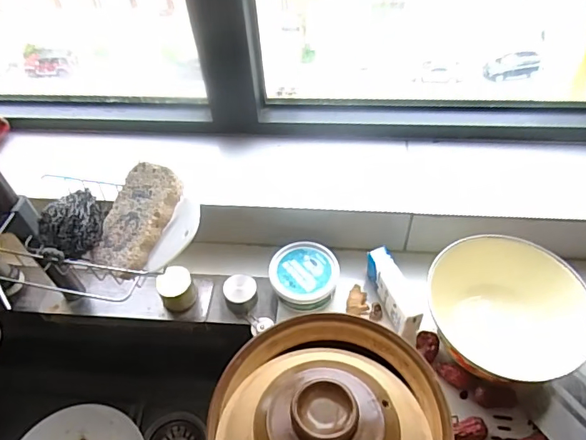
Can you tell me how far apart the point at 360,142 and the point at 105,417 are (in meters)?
0.554

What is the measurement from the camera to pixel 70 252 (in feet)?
1.585

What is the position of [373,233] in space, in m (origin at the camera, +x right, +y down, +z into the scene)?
(0.114, 0.019, 0.682)

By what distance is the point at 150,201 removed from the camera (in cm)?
48.6

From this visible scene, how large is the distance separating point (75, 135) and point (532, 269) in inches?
26.70

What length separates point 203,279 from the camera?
660 millimetres

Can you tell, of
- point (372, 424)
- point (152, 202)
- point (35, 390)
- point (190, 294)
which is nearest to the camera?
point (372, 424)

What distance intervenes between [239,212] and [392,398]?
1.347ft

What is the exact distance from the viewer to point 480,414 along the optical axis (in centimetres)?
53.3

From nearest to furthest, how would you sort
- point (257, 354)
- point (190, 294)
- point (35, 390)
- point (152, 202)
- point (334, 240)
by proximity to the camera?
point (257, 354) → point (152, 202) → point (190, 294) → point (334, 240) → point (35, 390)

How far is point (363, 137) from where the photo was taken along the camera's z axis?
715mm

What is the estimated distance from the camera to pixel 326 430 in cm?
32.4

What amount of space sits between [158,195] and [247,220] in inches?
9.99

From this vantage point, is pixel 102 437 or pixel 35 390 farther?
pixel 35 390

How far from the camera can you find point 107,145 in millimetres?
750

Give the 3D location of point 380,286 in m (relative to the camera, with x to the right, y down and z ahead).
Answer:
(0.109, 0.083, 0.605)

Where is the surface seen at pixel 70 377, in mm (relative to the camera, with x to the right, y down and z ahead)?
(-383, 271, 830)

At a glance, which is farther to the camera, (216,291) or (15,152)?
(15,152)

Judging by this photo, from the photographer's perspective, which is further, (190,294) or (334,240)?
(334,240)

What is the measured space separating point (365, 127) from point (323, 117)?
0.215ft

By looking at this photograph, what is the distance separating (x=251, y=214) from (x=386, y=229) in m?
0.201

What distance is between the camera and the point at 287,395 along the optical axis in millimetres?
368

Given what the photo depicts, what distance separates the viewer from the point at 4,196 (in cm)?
49.8
